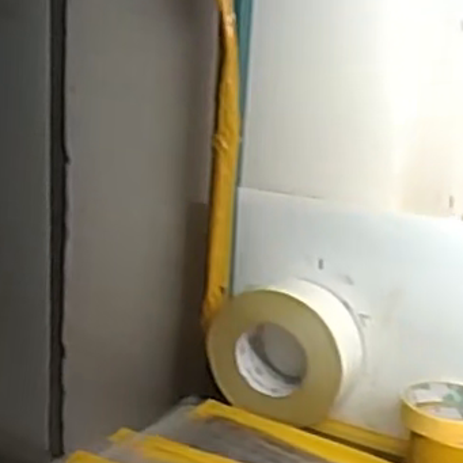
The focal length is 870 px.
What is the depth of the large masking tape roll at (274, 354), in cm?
86.2
